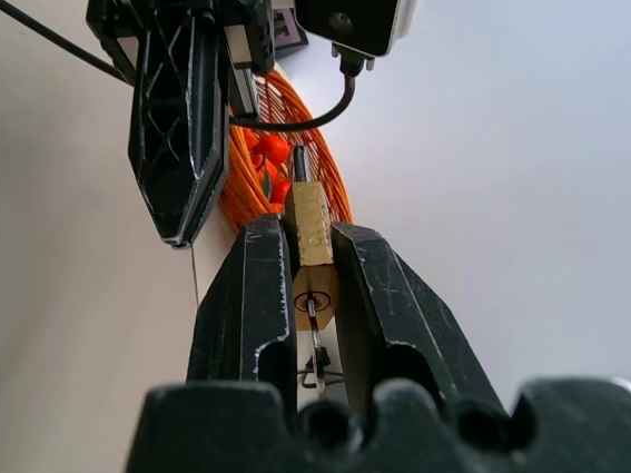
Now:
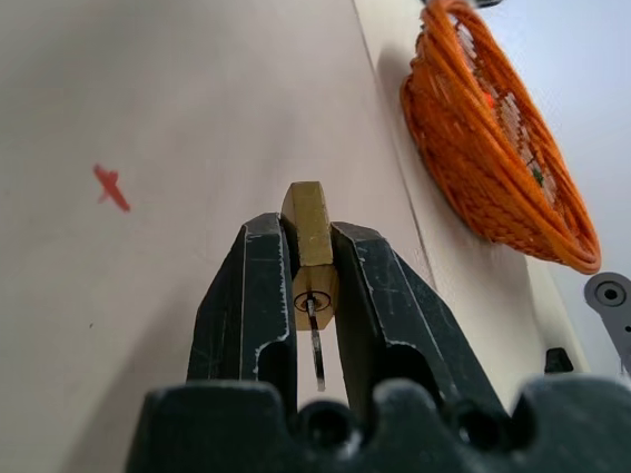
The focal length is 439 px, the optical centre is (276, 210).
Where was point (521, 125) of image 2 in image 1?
[319, 167]
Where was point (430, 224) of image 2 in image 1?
[214, 252]
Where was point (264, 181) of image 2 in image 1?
[30, 231]
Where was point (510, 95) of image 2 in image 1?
[312, 142]
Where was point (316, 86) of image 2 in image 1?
[111, 141]
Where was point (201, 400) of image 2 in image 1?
on the gripper
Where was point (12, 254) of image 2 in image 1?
out of view
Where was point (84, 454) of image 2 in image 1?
out of view
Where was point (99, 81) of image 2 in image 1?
out of view
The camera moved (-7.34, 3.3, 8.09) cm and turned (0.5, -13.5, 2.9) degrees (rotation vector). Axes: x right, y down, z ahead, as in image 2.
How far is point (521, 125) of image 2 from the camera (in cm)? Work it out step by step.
Match in image 1: (319, 167)
Lens distortion: small
With the camera's turn undone = (319, 167) rotated by (-0.5, 13.5, -2.9) degrees = (426, 164)
Parallax in x = 426 - 521 = -95 px
Pixels from centre = 426 - 276 = 150 px
Depth = (focal length * move right - pixels from centre * move ahead) / parallax = (439 * (-7.34) - 150 * 8.09) / (-95) = (-3222.26 - 1213.5) / (-95) = -4435.76 / (-95) = 46.7 cm
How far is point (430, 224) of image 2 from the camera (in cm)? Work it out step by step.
Match in image 1: (214, 252)
Lens distortion: small
With the camera's turn undone = (214, 252) rotated by (-0.5, 13.5, -2.9) degrees = (320, 256)
Parallax in x = 320 - 430 = -110 px
Pixels from centre = 320 - 276 = 44 px
Depth = (focal length * move right - pixels from centre * move ahead) / parallax = (439 * (-7.34) - 44 * 8.09) / (-110) = (-3222.26 - 355.96) / (-110) = -3578.22 / (-110) = 32.5 cm
